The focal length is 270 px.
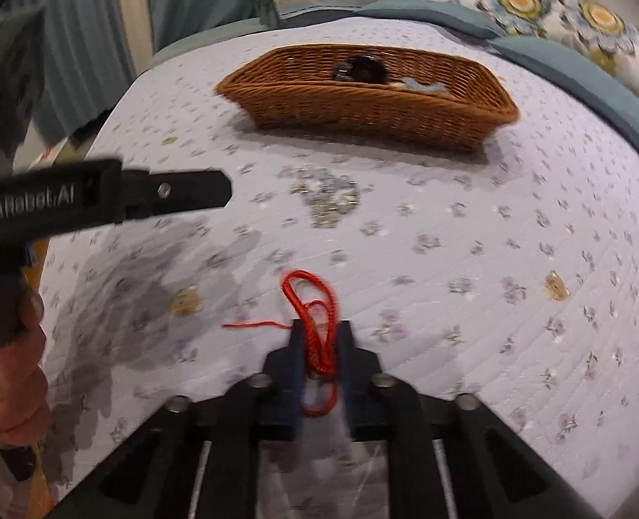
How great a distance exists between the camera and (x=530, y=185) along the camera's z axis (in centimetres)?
18.3

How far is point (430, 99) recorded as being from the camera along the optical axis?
0.165 metres

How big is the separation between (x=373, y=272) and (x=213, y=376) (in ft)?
0.326

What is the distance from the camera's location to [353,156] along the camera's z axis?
8.67 inches

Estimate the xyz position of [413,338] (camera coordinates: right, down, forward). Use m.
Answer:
(0.045, 0.038, 0.121)

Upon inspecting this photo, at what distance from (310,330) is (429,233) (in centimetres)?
9.8

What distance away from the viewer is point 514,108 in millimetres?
159

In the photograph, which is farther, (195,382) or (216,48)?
(216,48)

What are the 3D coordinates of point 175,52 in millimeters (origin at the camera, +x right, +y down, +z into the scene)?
(-761, -1085, 967)

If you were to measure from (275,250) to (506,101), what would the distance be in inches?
9.10

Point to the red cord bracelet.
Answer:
(313,305)

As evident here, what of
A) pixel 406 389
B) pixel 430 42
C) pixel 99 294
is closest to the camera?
pixel 406 389

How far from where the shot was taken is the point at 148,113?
34.7cm

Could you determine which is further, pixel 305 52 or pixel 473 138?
pixel 305 52

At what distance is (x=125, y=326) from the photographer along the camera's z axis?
0.439 ft

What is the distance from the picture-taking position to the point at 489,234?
157mm

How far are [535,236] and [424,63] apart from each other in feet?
0.876

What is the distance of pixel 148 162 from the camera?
242 mm
